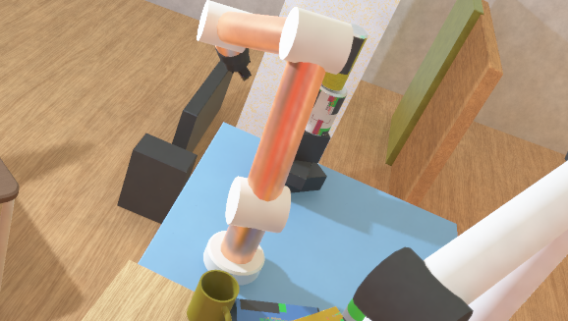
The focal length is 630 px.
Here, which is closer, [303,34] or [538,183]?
[538,183]

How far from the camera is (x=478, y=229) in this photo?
65.1cm

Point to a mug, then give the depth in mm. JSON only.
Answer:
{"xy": [211, 309], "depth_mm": 1008}

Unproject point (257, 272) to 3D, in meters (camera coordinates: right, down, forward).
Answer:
(-0.047, 0.203, 1.145)

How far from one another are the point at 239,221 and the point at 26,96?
6.636 feet

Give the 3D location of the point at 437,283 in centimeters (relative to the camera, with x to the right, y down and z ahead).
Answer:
(15.0, 12.0, 60.3)

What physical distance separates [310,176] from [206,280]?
0.428 meters

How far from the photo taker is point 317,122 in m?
1.309

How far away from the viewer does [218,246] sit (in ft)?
3.769

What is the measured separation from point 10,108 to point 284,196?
197.3 cm

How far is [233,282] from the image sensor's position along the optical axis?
104.5cm

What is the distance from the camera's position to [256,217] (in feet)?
3.455

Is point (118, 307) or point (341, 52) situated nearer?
point (341, 52)

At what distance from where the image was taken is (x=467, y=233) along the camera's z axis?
655 mm

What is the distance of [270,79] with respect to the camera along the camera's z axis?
222.7cm

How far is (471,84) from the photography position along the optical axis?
2491mm

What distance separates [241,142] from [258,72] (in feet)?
2.581
